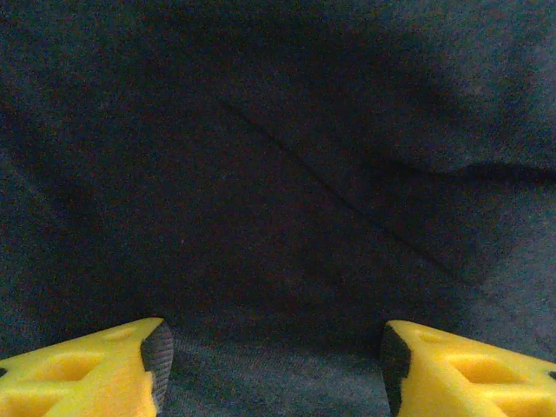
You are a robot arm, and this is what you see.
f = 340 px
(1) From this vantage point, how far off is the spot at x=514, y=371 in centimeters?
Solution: About 6.4 cm.
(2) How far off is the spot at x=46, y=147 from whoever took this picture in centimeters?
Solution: About 8.2 cm.
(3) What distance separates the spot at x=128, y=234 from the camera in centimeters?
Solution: About 8.7 cm.
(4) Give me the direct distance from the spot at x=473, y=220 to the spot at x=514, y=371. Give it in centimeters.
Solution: About 3.7 cm.
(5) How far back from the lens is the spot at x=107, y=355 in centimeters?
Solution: About 7.0 cm.
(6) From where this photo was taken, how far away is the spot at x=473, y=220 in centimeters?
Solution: About 8.7 cm.
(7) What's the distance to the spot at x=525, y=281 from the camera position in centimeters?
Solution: About 8.9 cm.
